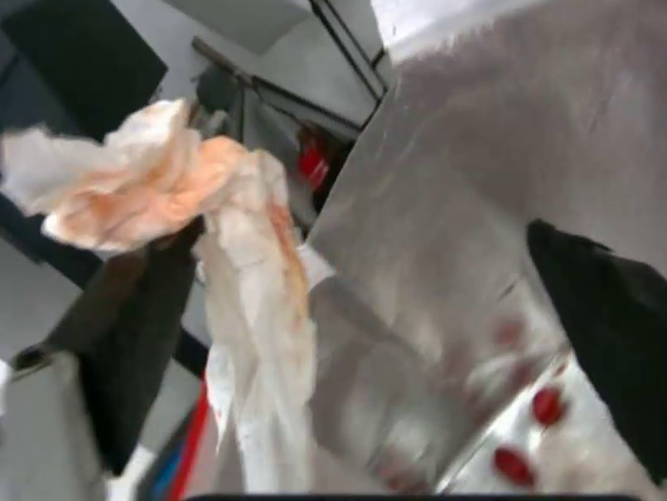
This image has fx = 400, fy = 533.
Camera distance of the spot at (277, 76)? 260.7 cm, roughly.
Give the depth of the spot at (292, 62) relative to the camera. The depth is 258.3 cm.
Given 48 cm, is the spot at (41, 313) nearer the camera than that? No
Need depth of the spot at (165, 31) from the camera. Somewhere near 235.3 cm.
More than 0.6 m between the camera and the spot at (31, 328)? Yes
